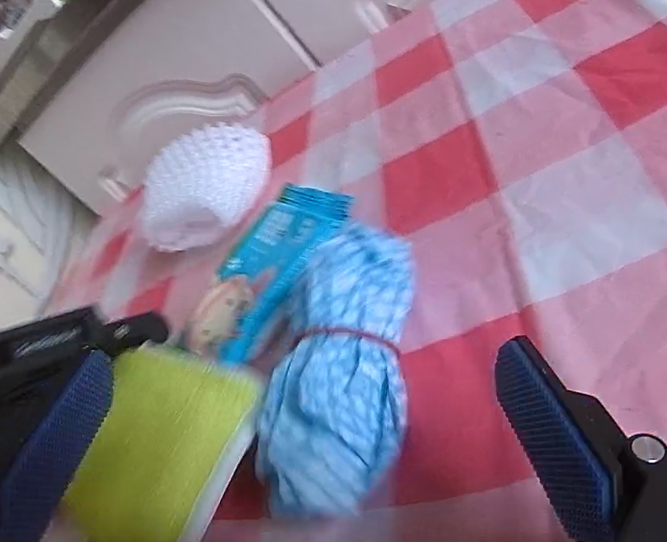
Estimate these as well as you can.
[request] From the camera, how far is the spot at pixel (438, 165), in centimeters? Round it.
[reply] 22 cm.
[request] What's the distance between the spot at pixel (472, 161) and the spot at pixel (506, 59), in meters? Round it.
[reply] 0.07 m.
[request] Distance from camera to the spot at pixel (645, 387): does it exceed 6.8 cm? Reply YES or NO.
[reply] YES.
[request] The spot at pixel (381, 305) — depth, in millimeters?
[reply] 171 mm.
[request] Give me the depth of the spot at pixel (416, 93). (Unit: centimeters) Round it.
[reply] 27 cm.
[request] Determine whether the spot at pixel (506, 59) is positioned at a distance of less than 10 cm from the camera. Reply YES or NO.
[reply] NO.
